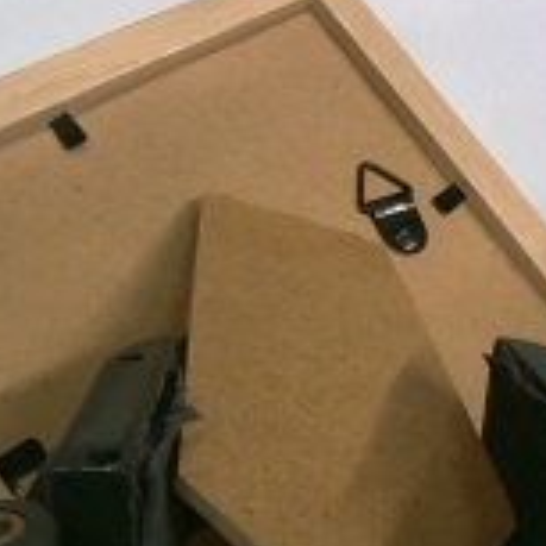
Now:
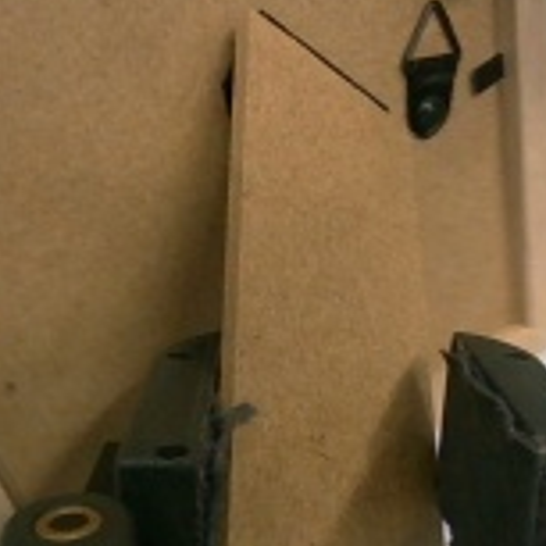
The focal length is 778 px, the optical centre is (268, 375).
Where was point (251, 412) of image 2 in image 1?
on the gripper
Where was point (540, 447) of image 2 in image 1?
on the gripper
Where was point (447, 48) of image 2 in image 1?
moved
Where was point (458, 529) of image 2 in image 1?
on the gripper
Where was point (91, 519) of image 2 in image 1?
on the gripper
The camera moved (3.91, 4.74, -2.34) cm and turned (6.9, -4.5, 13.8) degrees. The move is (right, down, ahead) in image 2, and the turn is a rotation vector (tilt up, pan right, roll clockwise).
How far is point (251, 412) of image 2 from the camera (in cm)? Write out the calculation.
Same point in image 1: it moves with the camera, so can't triangulate
Estimated depth ~ 8.3 cm
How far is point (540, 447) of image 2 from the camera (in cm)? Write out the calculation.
Same point in image 1: it moves with the camera, so can't triangulate
Estimated depth ~ 7.3 cm
